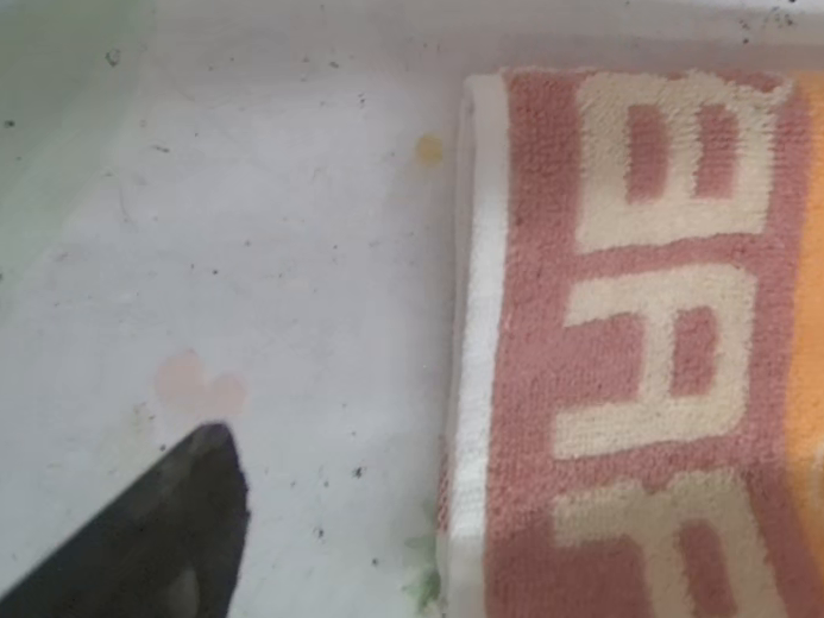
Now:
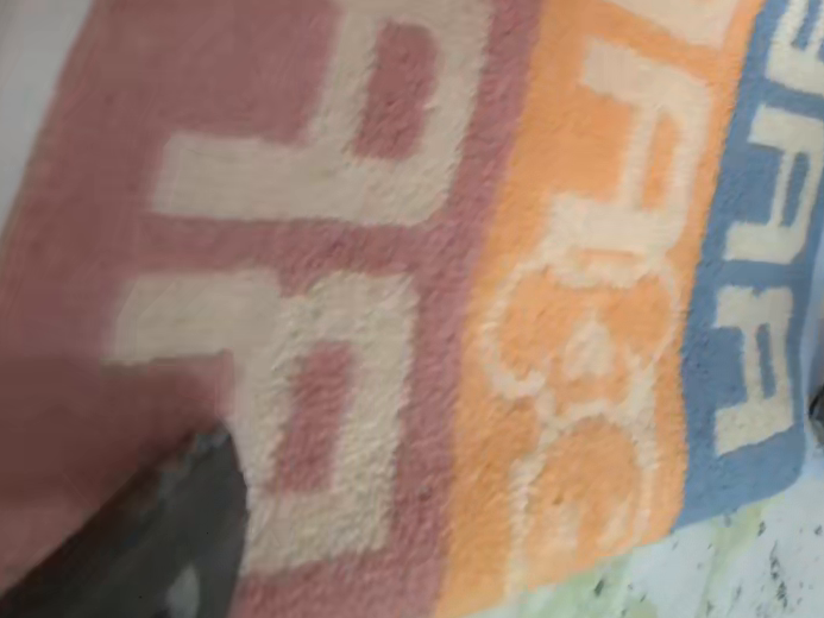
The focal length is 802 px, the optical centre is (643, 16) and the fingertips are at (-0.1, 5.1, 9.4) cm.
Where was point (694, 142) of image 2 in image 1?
out of view
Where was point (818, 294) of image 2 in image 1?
out of view
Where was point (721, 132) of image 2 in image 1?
out of view
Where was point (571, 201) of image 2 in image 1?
out of view
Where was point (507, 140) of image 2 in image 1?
[785, 360]
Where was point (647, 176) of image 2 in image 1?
out of view
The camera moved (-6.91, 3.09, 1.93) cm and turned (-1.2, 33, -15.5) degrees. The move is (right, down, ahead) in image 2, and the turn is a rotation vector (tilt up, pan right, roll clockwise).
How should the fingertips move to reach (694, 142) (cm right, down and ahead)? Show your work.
Same point in image 1: out of view, so can't triangulate
Estimated depth ~ 17.0 cm
Right of the camera ~ 1.1 cm
Down from the camera ~ 2.5 cm
From the fingertips = (right, down, depth) - fingertips = (1.1, 2.5, 17.0) - (-0.1, 5.1, 9.4) = (1.2, -2.6, 7.6) cm
Between the fingers? no
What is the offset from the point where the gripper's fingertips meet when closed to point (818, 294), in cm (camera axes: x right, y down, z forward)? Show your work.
Same point in image 1: out of view, so can't triangulate
Estimated depth ~ 22.8 cm
Right of the camera ~ 5.0 cm
Down from the camera ~ 7.4 cm
From the fingertips = (right, down, depth) - fingertips = (5.0, 7.4, 22.8) - (-0.1, 5.1, 9.4) = (5.1, 2.3, 13.4) cm
Between the fingers? no
